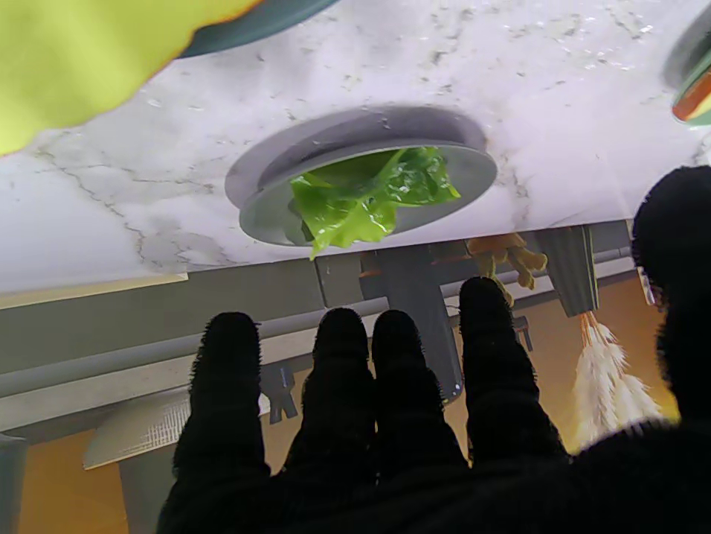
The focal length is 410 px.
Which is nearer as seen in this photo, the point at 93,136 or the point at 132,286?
the point at 93,136

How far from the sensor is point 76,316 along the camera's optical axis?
0.415 meters

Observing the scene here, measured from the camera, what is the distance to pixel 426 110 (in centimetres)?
21.4

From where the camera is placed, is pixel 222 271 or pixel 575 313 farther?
pixel 575 313

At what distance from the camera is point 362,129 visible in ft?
0.733

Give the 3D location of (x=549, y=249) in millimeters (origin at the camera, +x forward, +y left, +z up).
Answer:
(681, -342, 30)

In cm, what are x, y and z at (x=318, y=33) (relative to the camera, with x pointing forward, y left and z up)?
(15.1, 1.3, 8.6)

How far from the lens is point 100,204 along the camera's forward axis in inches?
9.84

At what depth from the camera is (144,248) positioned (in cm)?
33.4

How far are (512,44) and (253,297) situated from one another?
1.246 feet

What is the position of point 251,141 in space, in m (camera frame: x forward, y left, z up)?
(0.214, 0.052, 0.064)

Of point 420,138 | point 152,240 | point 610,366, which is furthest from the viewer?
point 610,366

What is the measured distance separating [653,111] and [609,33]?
4.88 inches

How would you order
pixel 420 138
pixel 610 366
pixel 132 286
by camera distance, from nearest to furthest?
1. pixel 420 138
2. pixel 132 286
3. pixel 610 366

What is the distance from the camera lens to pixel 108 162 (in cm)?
21.0

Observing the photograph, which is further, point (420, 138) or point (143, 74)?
point (420, 138)

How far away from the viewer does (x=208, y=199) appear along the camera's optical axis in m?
0.270

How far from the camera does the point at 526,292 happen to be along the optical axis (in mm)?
637

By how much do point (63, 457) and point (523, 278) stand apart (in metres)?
0.605

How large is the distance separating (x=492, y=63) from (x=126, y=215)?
0.234 meters

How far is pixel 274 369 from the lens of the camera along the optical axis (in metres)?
0.467

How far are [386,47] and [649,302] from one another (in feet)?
2.739

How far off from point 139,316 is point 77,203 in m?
0.215
